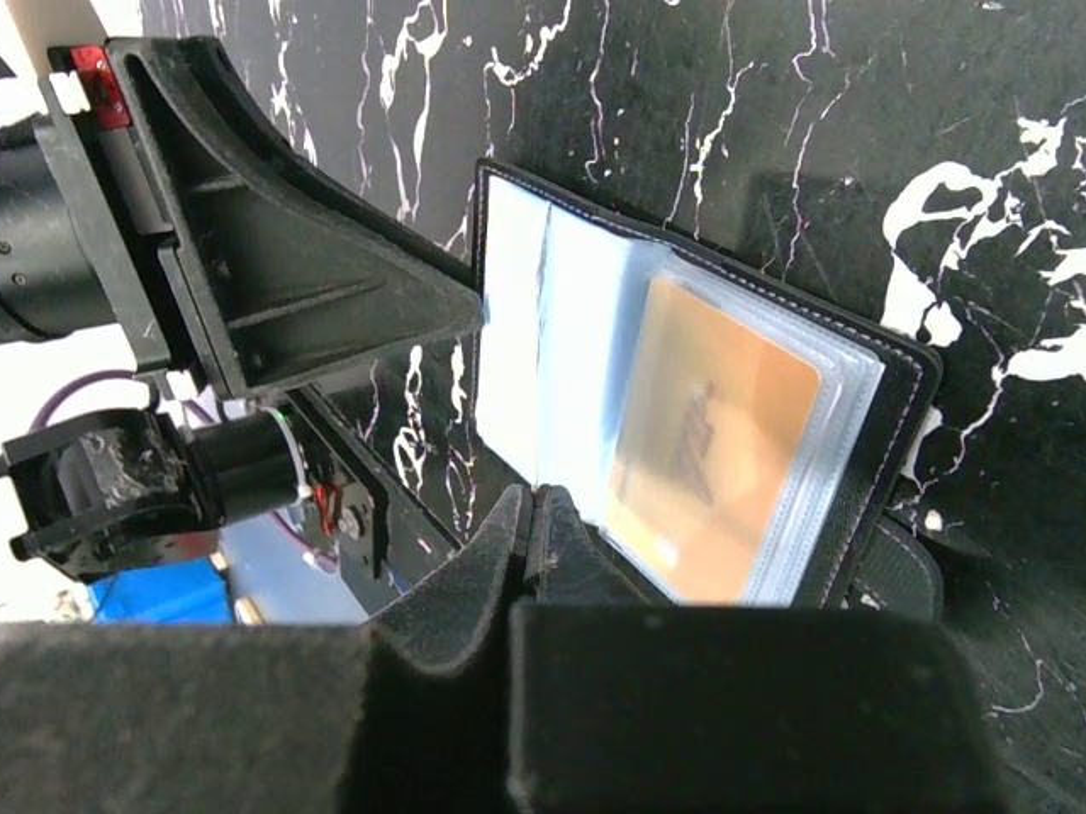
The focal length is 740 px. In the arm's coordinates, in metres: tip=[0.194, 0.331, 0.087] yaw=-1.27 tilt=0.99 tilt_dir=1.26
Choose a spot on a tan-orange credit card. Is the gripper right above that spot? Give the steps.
Tan-orange credit card: pixel (723, 390)
Going straight down, the gripper lands at: (722, 430)
Offset right in the picture: about -0.001 m
Offset up in the picture: about 0.010 m
Picture right, in the arm's axes = (cos(yaw), sin(yaw)) = (cos(-1.27), sin(-1.27)) = (0.296, -0.955)
Picture up, in the arm's axes = (-sin(yaw), cos(yaw)) = (0.955, 0.296)
Move = offset right * picture right + offset up * picture up = -0.001 * (0.296, -0.955) + 0.010 * (0.955, 0.296) = (0.009, 0.004) m
Goal = tip + move = (0.194, 0.331) + (0.009, 0.004) = (0.203, 0.335) m
Distance to move = sqrt(0.009^2 + 0.004^2) = 0.010 m
Lined up (within 0.02 m)? 0.010 < 0.02, so yes
